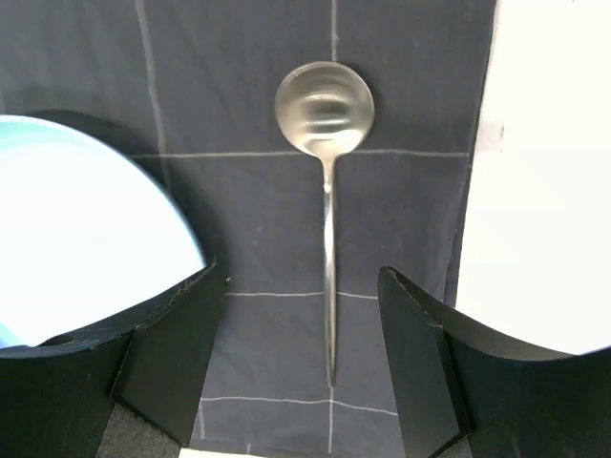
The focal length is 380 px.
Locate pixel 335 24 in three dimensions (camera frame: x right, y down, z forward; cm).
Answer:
(1.1, -9.9, 18.2)

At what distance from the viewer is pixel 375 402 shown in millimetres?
264

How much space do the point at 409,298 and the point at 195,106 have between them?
15.9cm

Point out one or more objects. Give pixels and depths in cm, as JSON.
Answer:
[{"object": "spoon", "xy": [327, 218], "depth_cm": 21.7}]

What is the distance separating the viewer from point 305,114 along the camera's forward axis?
0.599ft

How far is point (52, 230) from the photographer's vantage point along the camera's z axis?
240 millimetres

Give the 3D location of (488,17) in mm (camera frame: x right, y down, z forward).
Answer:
(82, -98, 174)

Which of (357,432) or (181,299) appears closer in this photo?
(181,299)

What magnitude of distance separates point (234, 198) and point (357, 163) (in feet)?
0.244

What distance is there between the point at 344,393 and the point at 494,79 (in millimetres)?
219

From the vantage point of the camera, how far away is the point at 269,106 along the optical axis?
200 mm

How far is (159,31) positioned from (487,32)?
163 millimetres

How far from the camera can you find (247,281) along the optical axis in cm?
23.9

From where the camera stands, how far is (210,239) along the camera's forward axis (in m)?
0.231

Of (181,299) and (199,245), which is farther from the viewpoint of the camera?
(199,245)

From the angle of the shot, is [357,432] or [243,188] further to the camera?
[357,432]

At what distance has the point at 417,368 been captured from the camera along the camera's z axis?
9.1 cm

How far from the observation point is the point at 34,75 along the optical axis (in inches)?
8.13
